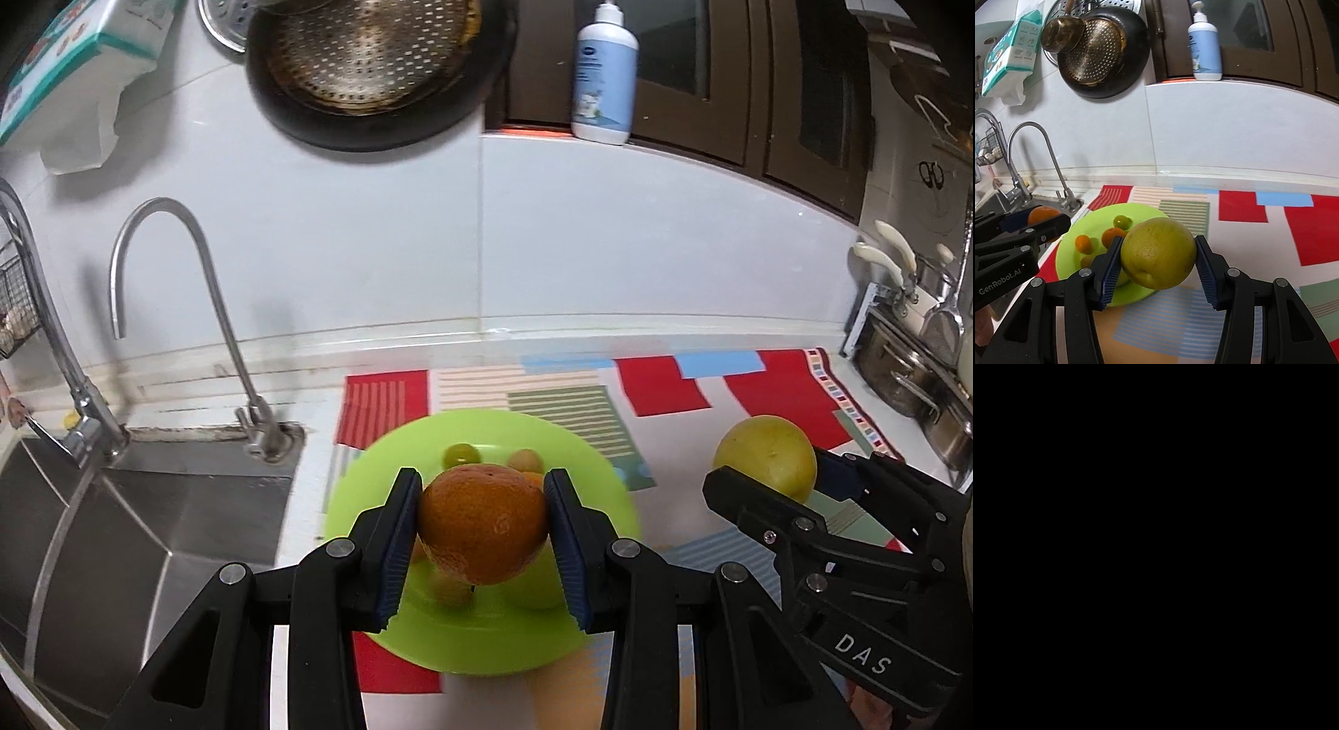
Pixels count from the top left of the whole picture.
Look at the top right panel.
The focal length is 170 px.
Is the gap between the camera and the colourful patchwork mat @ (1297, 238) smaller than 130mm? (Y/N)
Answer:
N
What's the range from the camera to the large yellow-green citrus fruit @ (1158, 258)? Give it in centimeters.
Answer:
9cm
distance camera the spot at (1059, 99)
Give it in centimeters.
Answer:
38cm
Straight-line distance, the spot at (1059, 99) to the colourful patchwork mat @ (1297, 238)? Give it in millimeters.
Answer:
641mm
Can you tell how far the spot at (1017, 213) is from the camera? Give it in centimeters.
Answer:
13cm
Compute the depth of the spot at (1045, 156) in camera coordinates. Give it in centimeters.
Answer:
50cm
